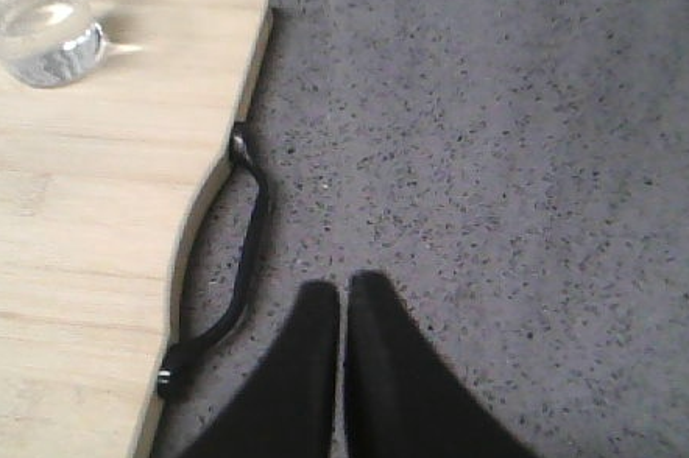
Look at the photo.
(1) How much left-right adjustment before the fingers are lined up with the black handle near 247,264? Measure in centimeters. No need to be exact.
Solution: Left by 4cm.
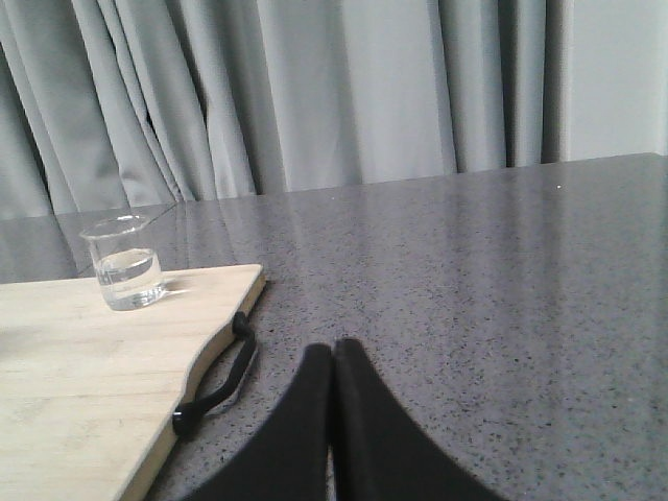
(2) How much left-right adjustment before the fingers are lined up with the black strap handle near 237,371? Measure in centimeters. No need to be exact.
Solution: Left by 6cm.
